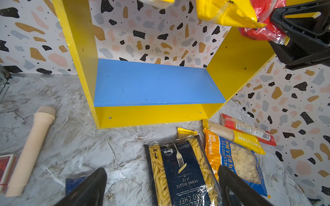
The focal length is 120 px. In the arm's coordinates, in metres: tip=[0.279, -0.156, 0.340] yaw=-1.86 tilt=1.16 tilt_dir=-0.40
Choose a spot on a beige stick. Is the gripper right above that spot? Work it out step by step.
Beige stick: at (30, 148)
Where the gripper would land: (132, 200)
Offset right in the picture ≈ -0.296 m
Offset up in the picture ≈ 0.105 m
Picture right, in the arm's axes = (cos(yaw), sin(yaw)) = (cos(-1.86), sin(-1.86)) = (-0.285, -0.958)
Picture up, in the arm's axes = (-sin(yaw), cos(yaw)) = (0.958, -0.285)
Move = offset right * picture right + offset up * picture up = -0.296 * (-0.285, -0.958) + 0.105 * (0.958, -0.285) = (0.185, 0.254) m
Goal = tip + move = (0.279, -0.156) + (0.185, 0.254) = (0.464, 0.098) m
Length of the move = sqrt(0.185^2 + 0.254^2) = 0.314 m
Lined up (within 0.02 m)? 0.314 >= 0.02, so no
